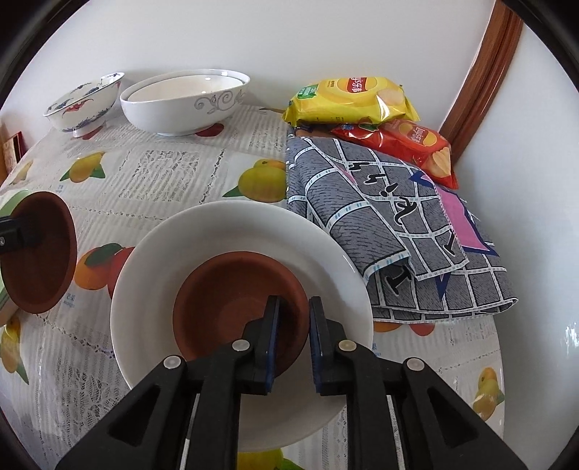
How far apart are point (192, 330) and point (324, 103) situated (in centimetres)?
29.9

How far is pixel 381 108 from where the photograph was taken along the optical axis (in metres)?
0.232

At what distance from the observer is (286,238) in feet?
0.411

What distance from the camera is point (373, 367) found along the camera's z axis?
64 mm

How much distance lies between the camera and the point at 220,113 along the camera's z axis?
0.766ft

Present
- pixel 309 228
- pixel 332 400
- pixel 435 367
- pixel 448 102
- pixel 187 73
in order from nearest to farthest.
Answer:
pixel 332 400, pixel 309 228, pixel 435 367, pixel 187 73, pixel 448 102

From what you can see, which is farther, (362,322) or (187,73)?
(187,73)

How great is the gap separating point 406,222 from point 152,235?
20.7cm

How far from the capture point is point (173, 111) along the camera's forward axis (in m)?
0.191

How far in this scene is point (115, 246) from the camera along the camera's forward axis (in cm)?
14.5

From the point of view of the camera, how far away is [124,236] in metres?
0.152

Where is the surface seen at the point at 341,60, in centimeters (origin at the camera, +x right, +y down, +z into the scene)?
(8.7, -34.4, 29.9)

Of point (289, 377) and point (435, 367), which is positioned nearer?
point (289, 377)

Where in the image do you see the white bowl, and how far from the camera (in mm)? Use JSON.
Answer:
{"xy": [226, 230], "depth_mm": 121}

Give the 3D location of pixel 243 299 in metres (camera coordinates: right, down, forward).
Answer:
(-0.027, 0.028, 0.115)

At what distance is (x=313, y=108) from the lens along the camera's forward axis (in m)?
0.262

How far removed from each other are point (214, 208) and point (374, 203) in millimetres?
141

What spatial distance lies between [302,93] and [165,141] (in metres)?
0.198
